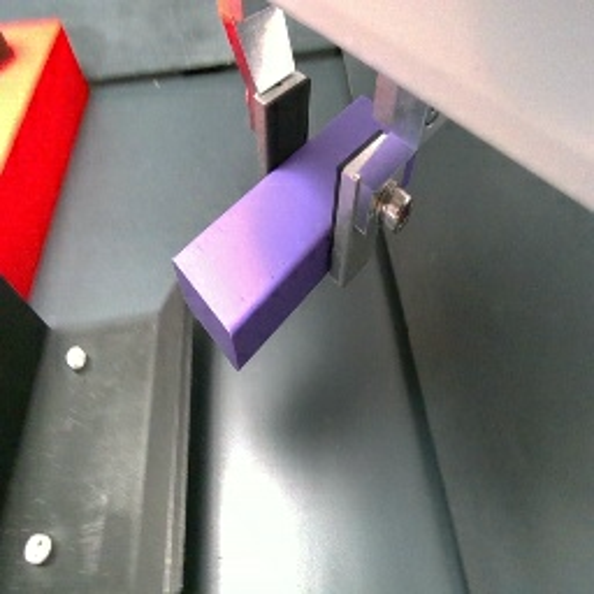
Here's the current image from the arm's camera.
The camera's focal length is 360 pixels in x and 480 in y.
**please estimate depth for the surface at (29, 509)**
18.2 centimeters

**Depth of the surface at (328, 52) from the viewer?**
35.2 centimeters

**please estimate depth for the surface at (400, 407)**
20.2 centimeters

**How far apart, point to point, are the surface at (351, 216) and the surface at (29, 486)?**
19.3 centimeters

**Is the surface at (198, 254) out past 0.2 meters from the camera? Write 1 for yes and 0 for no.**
0

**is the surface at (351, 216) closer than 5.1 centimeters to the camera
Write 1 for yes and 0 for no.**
0

